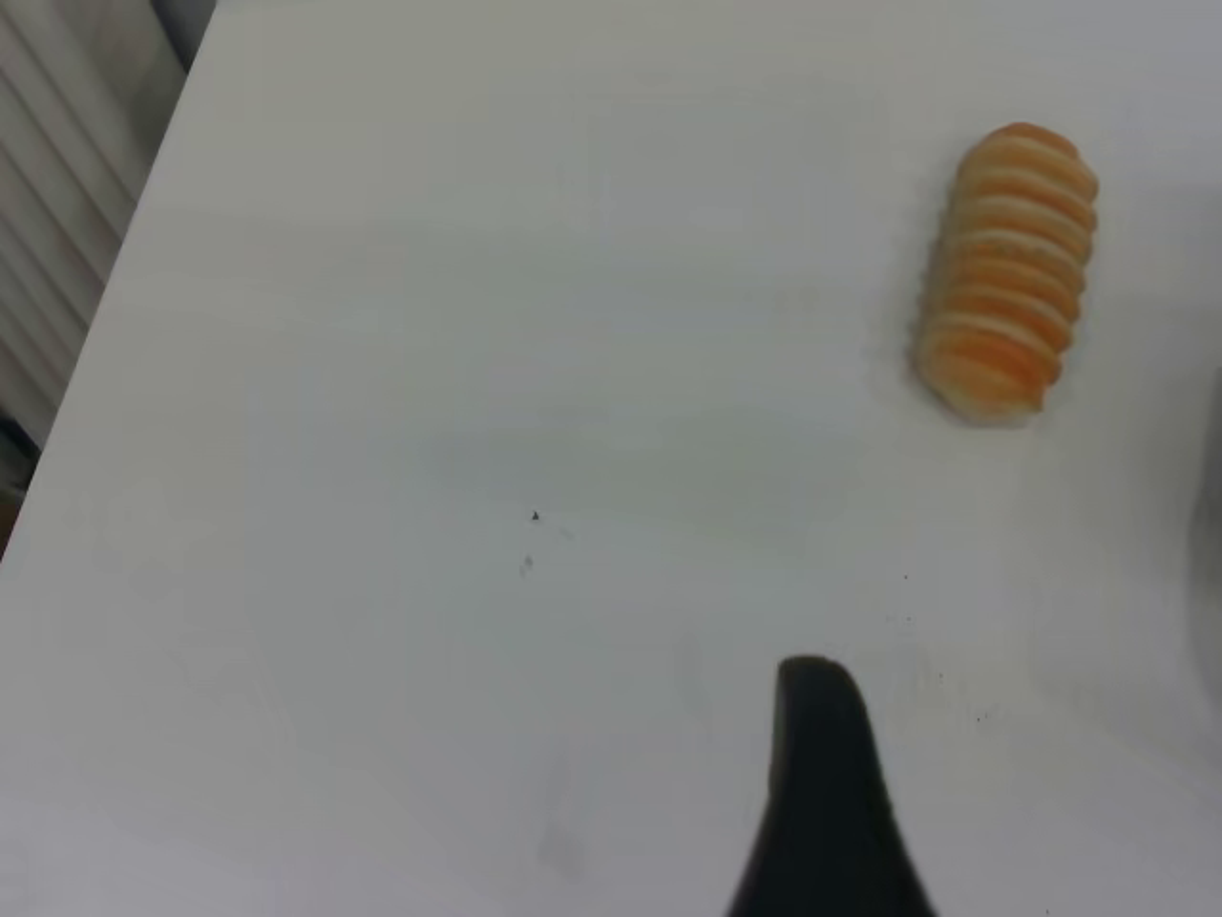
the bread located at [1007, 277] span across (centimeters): 6.2
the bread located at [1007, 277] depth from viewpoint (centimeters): 49.3
